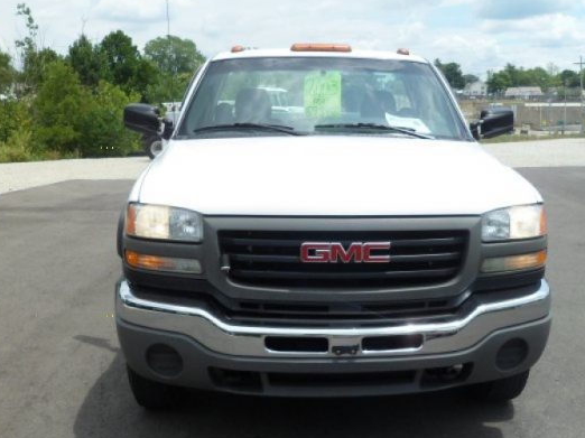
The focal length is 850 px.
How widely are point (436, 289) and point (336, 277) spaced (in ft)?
1.47

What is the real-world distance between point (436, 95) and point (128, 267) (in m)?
2.58

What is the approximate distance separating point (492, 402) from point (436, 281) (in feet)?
3.76

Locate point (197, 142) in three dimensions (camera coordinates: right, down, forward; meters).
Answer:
(-0.54, -0.43, 4.89)

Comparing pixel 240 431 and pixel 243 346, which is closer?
pixel 243 346

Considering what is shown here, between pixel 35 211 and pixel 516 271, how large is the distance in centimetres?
1090

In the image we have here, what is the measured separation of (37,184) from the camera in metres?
18.8

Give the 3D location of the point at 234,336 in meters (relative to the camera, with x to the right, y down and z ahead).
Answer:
(-0.25, 0.50, 3.64)

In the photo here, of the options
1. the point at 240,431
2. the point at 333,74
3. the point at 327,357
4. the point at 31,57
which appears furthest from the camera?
the point at 31,57

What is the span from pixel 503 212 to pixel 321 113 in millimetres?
1702

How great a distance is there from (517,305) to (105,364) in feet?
9.04

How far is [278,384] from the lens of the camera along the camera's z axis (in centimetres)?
373

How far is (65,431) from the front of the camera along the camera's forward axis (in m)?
4.31

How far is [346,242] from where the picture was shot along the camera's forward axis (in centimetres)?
366

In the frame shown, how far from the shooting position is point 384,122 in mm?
5183

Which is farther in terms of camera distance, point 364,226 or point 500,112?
point 500,112

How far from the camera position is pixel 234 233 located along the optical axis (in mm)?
3713

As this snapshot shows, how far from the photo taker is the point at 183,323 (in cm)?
371

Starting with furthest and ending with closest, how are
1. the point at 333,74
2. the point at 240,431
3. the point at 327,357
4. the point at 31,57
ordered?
the point at 31,57, the point at 333,74, the point at 240,431, the point at 327,357

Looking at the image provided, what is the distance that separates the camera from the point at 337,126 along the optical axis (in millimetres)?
5095

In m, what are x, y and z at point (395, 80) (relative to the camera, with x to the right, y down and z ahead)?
(0.67, -0.90, 5.56)

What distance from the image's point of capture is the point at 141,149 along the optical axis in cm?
4151

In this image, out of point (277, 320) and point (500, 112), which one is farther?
point (500, 112)
